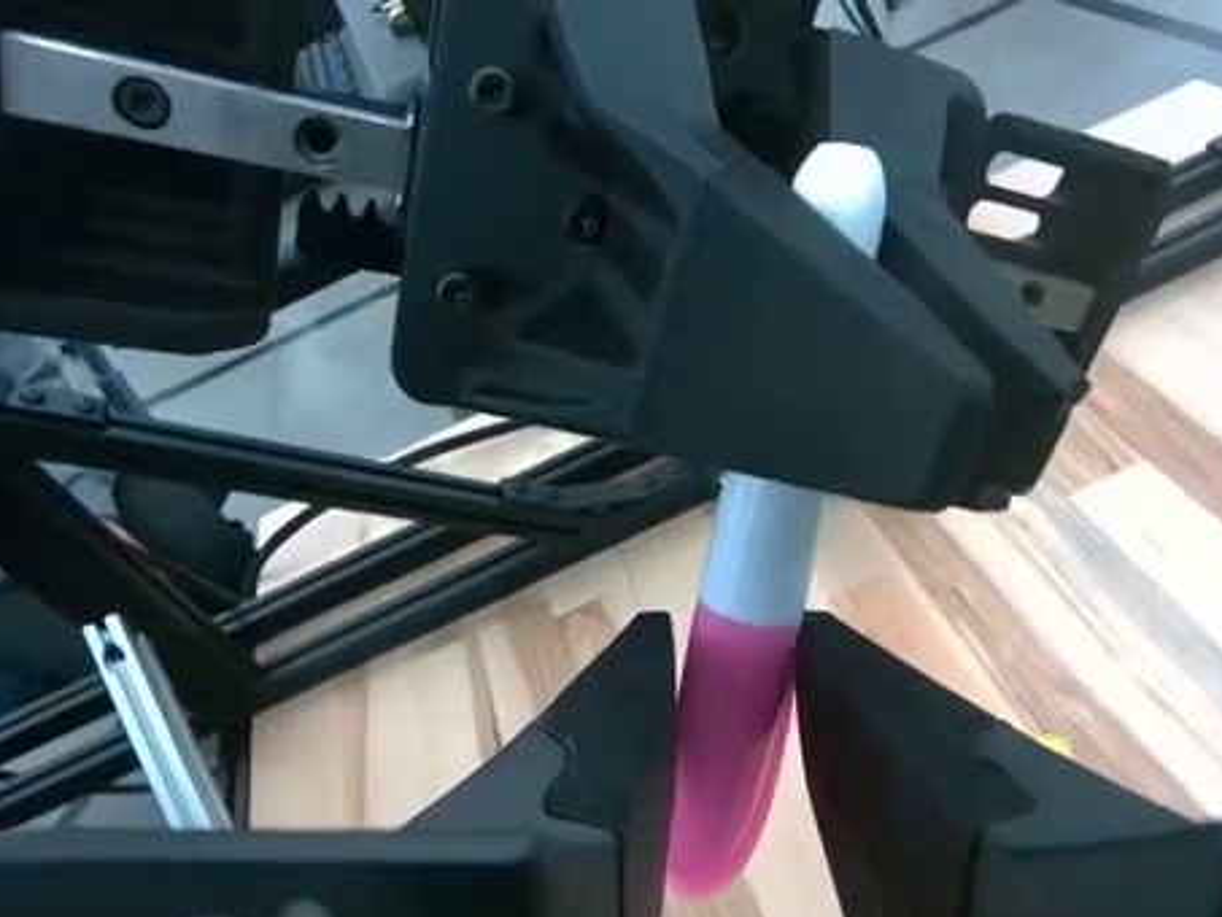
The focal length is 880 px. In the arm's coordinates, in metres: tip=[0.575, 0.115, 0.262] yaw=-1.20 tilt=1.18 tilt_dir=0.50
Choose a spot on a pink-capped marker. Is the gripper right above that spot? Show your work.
Pink-capped marker: pixel (737, 675)
Spot straight below the gripper: (732, 638)
Error right in the picture ≈ 0.002 m
Error up in the picture ≈ -0.011 m
Picture right, in the arm's axes = (cos(yaw), sin(yaw)) = (cos(-1.20), sin(-1.20)) = (0.362, -0.932)
Picture up, in the arm's axes = (-sin(yaw), cos(yaw)) = (0.932, 0.362)
Move = error right · picture right + error up · picture up = 0.002 · (0.362, -0.932) + (-0.011) · (0.932, 0.362) = (-0.010, -0.006) m
Goal = tip + move = (0.575, 0.115) + (-0.010, -0.006) = (0.565, 0.109) m
Length of the move = √((-0.010)² + (-0.006)²) = 0.012 m
Lined up (within 0.02 m)? 0.012 < 0.02, so yes
